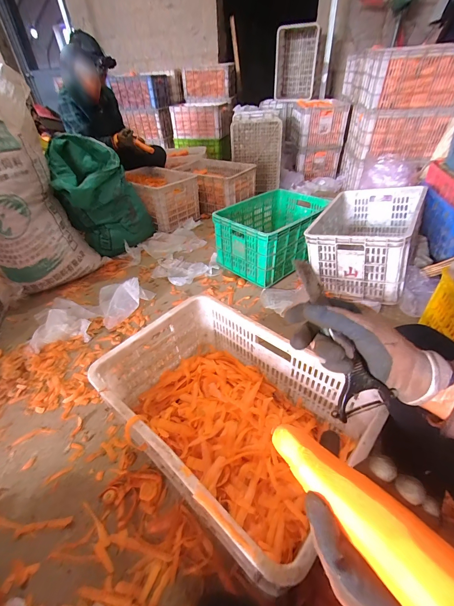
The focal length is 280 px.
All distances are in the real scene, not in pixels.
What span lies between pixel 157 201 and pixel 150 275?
527 mm

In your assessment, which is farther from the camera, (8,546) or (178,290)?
(178,290)

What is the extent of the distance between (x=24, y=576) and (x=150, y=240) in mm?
1355

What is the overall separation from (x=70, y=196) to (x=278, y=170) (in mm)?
1491

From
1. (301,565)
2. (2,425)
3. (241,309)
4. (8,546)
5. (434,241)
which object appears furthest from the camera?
(434,241)

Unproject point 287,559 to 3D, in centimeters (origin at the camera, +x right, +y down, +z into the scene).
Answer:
(10.0, 42.5, 45.7)

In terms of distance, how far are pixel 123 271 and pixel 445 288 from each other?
126.6 centimetres

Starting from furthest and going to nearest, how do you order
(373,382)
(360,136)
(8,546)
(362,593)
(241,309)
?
(360,136)
(241,309)
(8,546)
(373,382)
(362,593)

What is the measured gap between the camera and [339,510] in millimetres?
233

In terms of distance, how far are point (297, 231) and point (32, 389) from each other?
44.53 inches

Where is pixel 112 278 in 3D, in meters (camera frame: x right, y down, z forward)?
(-0.543, -0.115, 1.306)

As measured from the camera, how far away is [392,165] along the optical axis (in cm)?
133.8

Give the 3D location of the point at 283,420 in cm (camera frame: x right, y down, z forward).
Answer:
(13.3, 27.6, 64.6)

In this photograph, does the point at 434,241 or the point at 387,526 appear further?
the point at 434,241

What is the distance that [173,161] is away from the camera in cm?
207.8

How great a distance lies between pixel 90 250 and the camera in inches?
55.06

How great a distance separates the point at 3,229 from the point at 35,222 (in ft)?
0.368

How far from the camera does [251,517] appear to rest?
49.6 cm

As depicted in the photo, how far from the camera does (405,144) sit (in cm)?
165.1

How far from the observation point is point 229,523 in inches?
15.09

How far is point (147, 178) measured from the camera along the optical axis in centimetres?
184.5

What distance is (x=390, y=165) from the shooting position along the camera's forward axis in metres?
1.343

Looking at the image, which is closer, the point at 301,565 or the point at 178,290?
the point at 301,565
